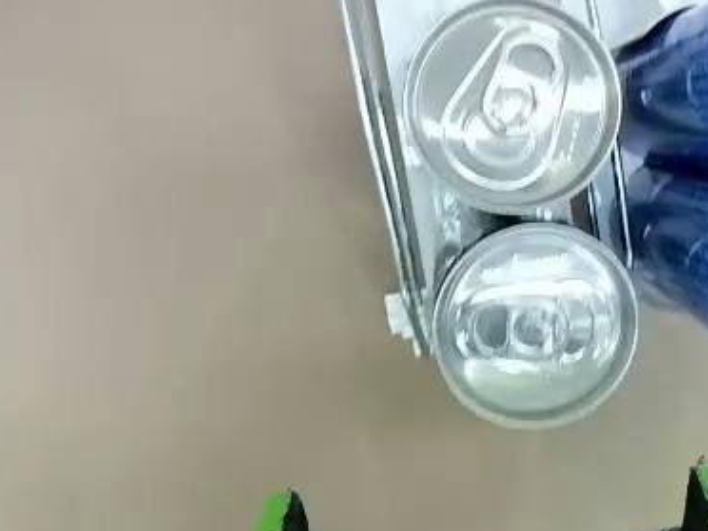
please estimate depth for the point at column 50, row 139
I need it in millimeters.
302mm, roughly.
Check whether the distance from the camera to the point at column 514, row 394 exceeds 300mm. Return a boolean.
False
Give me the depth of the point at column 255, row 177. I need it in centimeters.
Somewhere near 29.5cm.
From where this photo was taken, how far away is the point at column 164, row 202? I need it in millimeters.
It's roughly 301mm from the lens.
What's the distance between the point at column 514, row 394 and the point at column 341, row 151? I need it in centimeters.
Around 15.1cm, point to point.
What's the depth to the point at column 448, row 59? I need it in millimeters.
I'd say 158mm.
